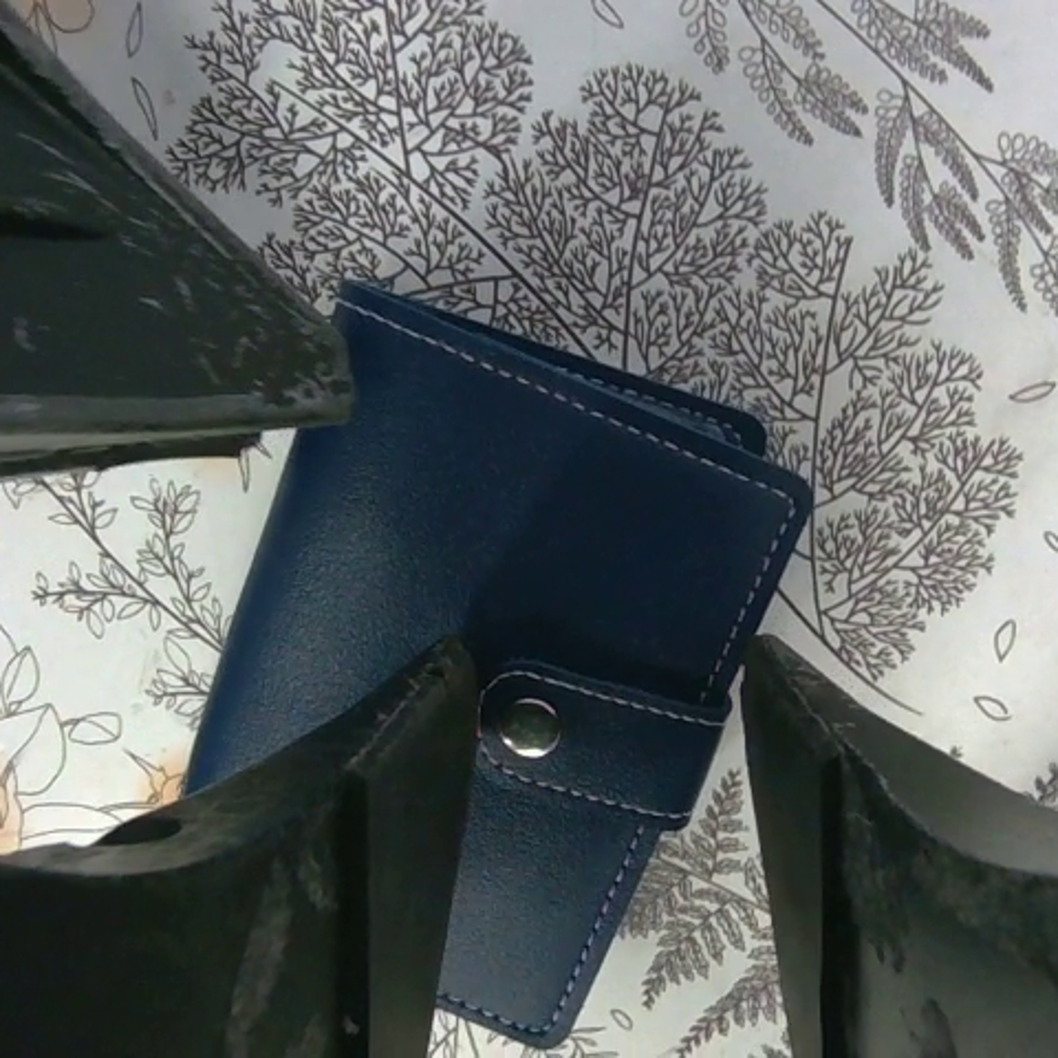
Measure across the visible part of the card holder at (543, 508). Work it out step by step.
Physical size: about 7.6 cm
Opposite edges: (242, 595), (712, 753)
Size in the image = sqrt((712 - 242)^2 + (753 - 595)^2) = 496 px
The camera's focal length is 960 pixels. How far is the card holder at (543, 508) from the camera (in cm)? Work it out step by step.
Distance = focal length * physical size / size in the image = 960 * 7.6 / 496 = 14.7 cm
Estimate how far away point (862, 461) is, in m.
0.159
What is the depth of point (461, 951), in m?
0.154
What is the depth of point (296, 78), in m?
0.152
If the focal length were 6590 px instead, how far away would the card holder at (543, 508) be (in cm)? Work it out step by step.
Distance = focal length * physical size / size in the image = 6590 * 7.6 / 496 = 101.0 cm
